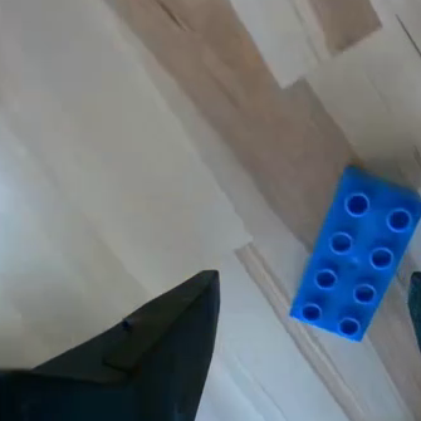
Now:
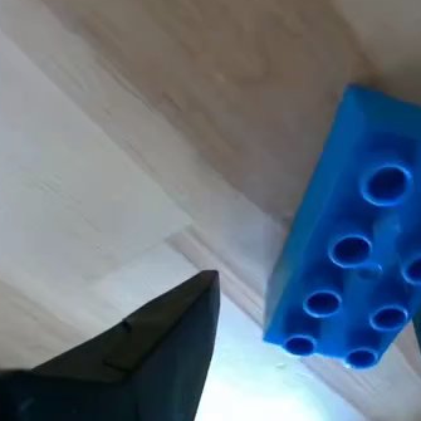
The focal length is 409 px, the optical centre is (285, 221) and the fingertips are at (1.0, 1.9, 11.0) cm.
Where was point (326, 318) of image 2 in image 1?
[327, 292]
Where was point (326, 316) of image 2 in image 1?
[327, 289]
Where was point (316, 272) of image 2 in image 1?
[322, 260]
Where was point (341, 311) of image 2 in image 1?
[336, 287]
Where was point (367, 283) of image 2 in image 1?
[351, 269]
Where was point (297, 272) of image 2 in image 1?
[311, 261]
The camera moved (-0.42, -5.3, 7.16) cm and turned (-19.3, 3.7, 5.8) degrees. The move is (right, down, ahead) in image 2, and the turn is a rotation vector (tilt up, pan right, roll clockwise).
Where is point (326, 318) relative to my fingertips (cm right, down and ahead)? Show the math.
Match in image 1: (327, 292)
Lens distortion: small
With the camera's turn undone = (327, 292) rotated by (19.3, -3.7, -5.8) degrees = (300, 150)
Disparity in y = 150 − 318 = -168 px
Pixels from centre = 150 − 221 = -71 px
Depth = (focal length × move down − pixels from centre × move ahead) / disparity = (409 × (-5.3) − (-71) × 7.16) / (-168) = (-2167.7 − (-508.36)) / (-168) = -1659.34 / (-168) = 9.9 cm
Right of the camera = (x − centre x) × depth / focal length = (326 − 285) × 9.9 / 409 = 1.0 cm
Down from the camera = (y − centre y) × depth / focal length = (318 − 221) × 9.9 / 409 = 2.3 cm
From the fingertips = (right, down, depth) − fingertips = (1.0, 2.3, 9.9) − (1.0, 1.9, 11.0) = (0.0, 0.4, -1.1) cm
Is that point where the fingertips would close? yes
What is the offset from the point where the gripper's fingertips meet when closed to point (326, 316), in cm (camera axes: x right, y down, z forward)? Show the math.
Match in image 1: (327, 289)
Lens distortion: small
With the camera's turn undone = (327, 289) rotated by (19.3, -3.7, -5.8) degrees = (300, 147)
Disparity in y = 147 − 316 = -169 px
Pixels from centre = 147 − 221 = -74 px
Depth = (focal length × move down − pixels from centre × move ahead) / disparity = (409 × (-5.3) − (-74) × 7.16) / (-169) = (-2167.7 − (-529.84)) / (-169) = -1637.86 / (-169) = 9.7 cm
Right of the camera = (x − centre x) × depth / focal length = (326 − 285) × 9.7 / 409 = 1.0 cm
Down from the camera = (y − centre y) × depth / focal length = (316 − 221) × 9.7 / 409 = 2.3 cm
From the fingertips = (right, down, depth) − fingertips = (1.0, 2.3, 9.7) − (1.0, 1.9, 11.0) = (0.0, 0.4, -1.3) cm
Is that point where the fingertips would close? yes
